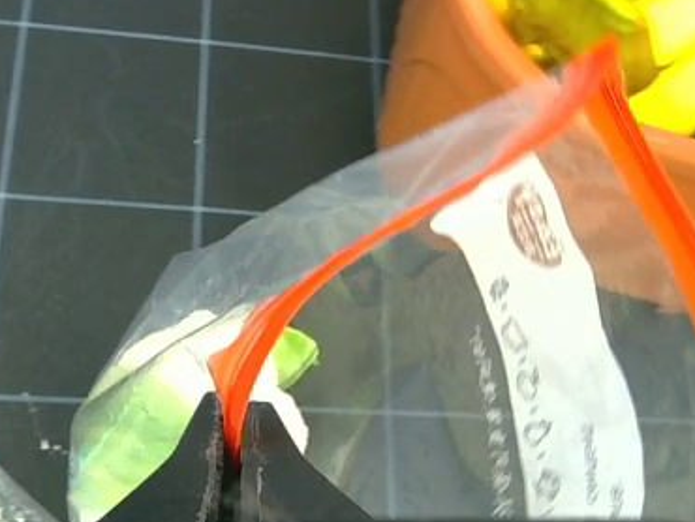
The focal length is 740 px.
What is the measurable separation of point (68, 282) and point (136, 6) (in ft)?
0.58

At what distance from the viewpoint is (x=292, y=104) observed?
0.44m

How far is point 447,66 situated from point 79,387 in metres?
0.23

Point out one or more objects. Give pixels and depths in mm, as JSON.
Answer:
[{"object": "red-orange zipper strip", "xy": [679, 250], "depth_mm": 168}]

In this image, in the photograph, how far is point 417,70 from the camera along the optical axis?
1.176 ft

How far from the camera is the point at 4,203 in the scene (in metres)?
0.37

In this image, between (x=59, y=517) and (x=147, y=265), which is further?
(x=147, y=265)

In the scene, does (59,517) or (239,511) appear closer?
(239,511)

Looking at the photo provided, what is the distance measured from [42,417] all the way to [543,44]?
270 mm

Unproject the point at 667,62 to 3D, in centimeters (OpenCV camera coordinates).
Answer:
(14.4, -8.9, 36.4)

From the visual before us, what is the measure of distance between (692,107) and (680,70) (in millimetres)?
19

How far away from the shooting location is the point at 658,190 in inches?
6.51

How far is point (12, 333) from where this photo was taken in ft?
1.15

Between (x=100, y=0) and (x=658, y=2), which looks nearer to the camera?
(x=658, y=2)

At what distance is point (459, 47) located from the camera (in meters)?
0.30

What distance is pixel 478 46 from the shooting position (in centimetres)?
27.8

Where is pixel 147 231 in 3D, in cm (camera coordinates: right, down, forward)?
(-10.7, -1.5, 38.7)

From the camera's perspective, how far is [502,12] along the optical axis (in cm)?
27.9
